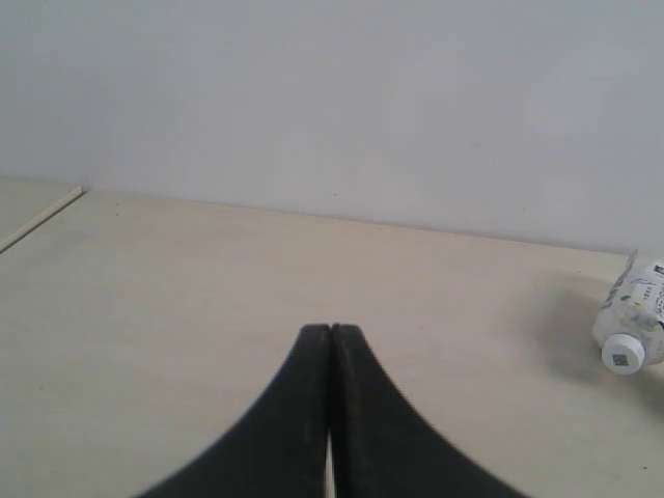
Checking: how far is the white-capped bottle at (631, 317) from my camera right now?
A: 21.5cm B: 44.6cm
B: 44.6cm
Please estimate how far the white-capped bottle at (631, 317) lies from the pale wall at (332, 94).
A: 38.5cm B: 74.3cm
A: 38.5cm
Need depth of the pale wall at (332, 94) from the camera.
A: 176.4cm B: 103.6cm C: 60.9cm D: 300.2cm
C: 60.9cm
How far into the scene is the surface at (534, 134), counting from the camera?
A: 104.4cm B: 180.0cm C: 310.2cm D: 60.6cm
D: 60.6cm
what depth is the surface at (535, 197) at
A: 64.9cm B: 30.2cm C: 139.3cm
A: 64.9cm
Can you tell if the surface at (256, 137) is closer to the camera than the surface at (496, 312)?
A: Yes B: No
B: No
